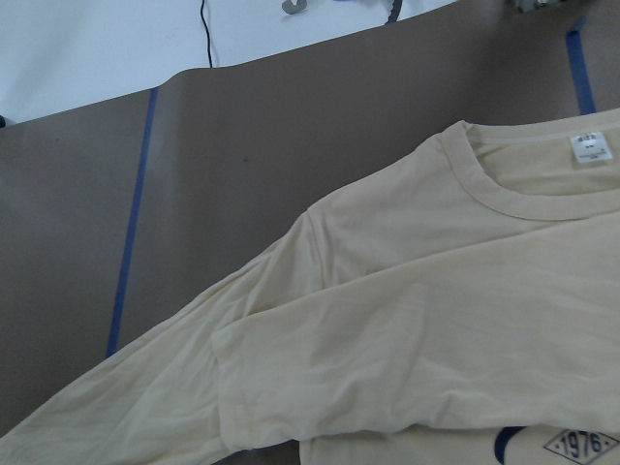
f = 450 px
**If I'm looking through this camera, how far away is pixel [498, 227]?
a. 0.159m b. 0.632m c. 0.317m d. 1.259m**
c.

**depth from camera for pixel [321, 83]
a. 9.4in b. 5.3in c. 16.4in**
c.

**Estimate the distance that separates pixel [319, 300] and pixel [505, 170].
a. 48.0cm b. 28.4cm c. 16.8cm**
c.

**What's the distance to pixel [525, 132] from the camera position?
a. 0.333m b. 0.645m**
a.

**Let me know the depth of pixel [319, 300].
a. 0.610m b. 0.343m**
b.

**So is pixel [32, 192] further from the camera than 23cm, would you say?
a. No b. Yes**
b.

